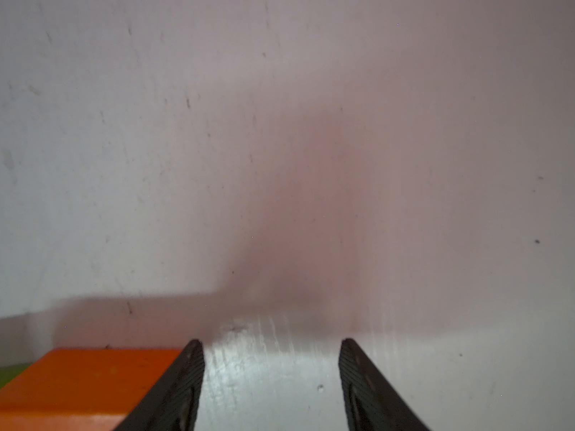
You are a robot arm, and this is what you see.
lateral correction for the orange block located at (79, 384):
Left
